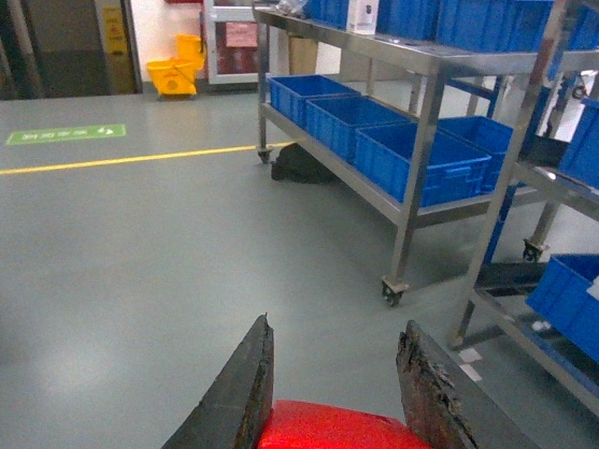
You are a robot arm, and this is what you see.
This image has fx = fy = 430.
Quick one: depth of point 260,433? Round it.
8 centimetres

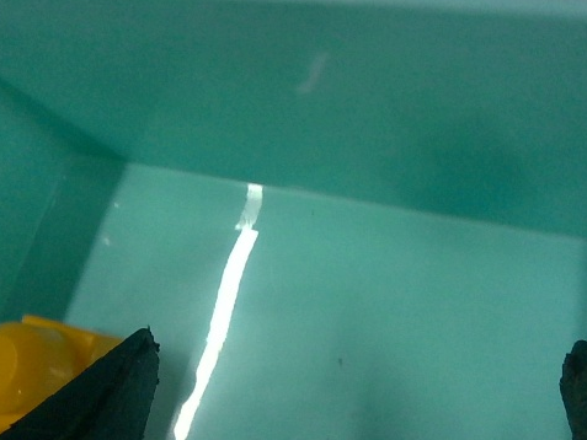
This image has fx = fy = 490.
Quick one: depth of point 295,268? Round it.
20 centimetres

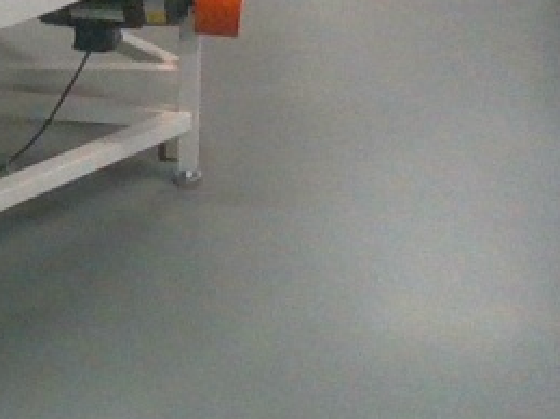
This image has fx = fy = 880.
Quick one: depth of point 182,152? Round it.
189 centimetres

